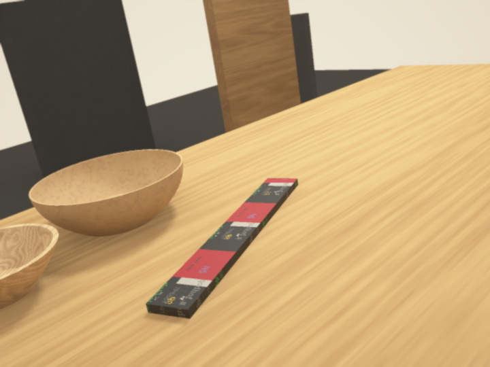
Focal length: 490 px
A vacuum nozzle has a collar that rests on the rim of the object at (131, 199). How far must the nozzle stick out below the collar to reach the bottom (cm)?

about 3.4 cm

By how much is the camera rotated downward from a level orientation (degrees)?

about 20°

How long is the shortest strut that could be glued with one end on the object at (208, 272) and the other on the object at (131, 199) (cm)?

about 5.2 cm

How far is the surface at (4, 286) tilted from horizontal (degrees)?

about 55°

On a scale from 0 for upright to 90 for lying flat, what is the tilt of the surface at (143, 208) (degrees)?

about 31°

